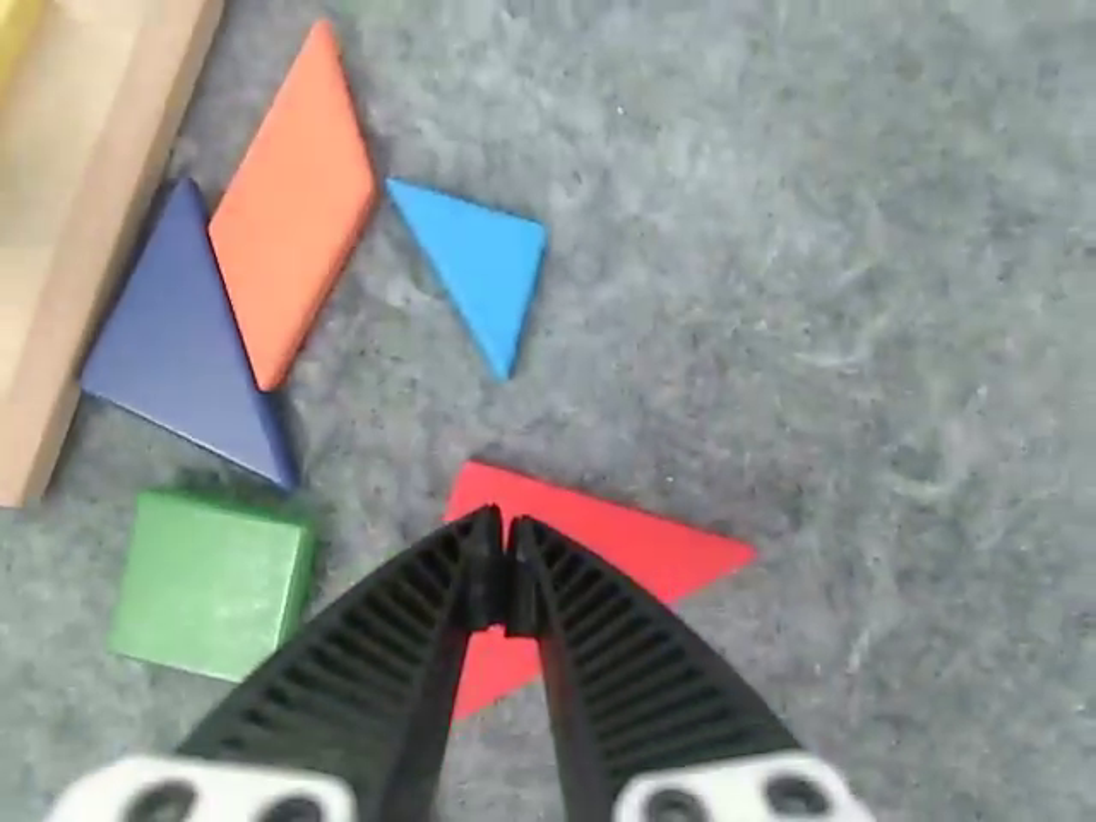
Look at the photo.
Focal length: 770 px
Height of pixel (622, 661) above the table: 3.2in
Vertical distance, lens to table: 6.8in
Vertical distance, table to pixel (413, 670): 3.3in
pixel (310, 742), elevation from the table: 3.7in
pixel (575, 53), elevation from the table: 0.0in
